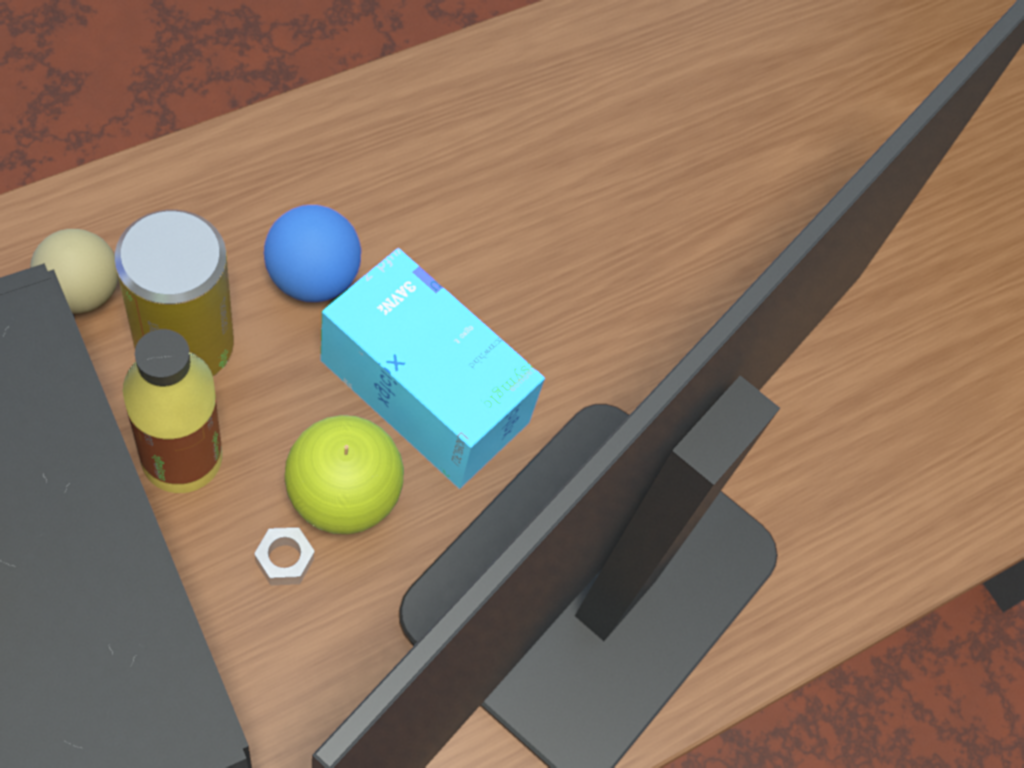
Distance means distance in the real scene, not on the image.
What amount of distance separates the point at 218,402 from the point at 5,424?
206 millimetres

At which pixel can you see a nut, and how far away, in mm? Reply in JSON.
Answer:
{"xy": [284, 539], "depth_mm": 906}

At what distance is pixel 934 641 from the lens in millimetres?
1606

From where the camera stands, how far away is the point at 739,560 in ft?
3.094

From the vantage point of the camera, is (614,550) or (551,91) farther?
(551,91)

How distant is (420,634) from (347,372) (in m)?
0.183

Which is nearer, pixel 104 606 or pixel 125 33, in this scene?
pixel 104 606

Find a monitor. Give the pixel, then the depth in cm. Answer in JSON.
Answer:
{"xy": [639, 508], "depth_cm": 73.8}

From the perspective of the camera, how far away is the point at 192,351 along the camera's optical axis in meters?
0.910

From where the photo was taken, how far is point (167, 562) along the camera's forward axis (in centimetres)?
74.0

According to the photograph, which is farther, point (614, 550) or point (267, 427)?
point (267, 427)

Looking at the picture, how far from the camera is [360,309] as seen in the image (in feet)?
3.008

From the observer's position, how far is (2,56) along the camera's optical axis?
5.841 feet

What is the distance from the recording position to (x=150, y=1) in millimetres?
1848

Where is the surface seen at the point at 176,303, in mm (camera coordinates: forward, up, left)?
(851, 48, 200)

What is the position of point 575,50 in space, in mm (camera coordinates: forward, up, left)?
(1124, 263, -50)

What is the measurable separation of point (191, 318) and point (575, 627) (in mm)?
309

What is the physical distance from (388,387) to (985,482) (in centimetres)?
42.8

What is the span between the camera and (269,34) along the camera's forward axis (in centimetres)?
185.0
